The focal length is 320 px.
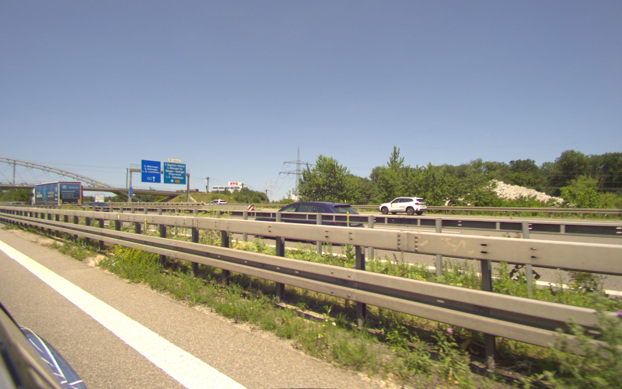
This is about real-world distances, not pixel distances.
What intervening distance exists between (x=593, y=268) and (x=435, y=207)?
27.0 meters

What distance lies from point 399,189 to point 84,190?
41391 mm

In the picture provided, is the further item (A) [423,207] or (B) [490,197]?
(B) [490,197]

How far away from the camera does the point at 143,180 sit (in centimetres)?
6789

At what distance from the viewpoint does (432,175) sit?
111 ft

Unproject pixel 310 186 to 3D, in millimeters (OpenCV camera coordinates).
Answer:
(654, -1016, 49182)

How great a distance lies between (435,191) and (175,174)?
58.4 m

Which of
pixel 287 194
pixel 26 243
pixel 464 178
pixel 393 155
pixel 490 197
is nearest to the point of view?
pixel 26 243

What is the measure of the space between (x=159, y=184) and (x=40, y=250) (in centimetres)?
6492

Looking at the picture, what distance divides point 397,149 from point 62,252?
2980 inches

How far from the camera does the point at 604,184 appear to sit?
60651 millimetres

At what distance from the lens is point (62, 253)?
896 cm

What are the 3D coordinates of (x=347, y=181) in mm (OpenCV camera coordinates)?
(5958, -1706, 47068)

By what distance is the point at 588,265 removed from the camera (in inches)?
88.2

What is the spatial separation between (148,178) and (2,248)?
6280cm

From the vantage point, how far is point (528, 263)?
2457 mm

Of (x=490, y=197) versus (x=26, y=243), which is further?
(x=490, y=197)

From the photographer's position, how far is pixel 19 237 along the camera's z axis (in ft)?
45.9

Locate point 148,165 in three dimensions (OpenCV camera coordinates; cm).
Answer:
(-3371, -582, 6899)

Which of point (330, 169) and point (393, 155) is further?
point (393, 155)

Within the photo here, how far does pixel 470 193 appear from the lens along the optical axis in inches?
1264

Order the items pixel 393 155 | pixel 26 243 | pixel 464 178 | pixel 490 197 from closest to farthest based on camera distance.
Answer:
pixel 26 243, pixel 490 197, pixel 464 178, pixel 393 155

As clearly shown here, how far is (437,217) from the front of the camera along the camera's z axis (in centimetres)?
572
